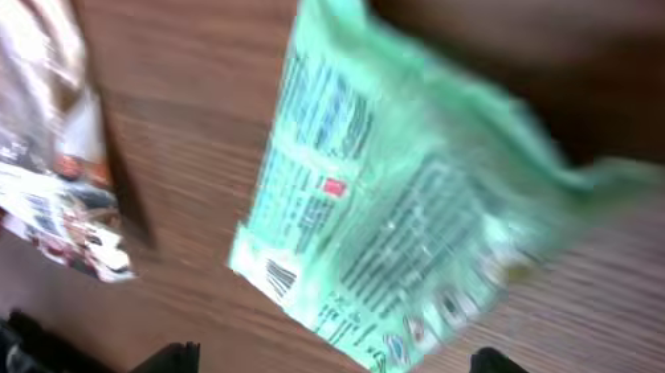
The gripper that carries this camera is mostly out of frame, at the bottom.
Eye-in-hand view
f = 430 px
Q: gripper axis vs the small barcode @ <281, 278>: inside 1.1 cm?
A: No.
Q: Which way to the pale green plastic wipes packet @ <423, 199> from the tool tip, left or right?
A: Right, as far as I can tell.
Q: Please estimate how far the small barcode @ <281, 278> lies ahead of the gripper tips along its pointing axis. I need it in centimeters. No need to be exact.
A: 5 cm.
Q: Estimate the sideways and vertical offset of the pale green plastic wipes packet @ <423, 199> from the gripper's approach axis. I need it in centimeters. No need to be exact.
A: You'd move 2 cm to the right and 3 cm up.
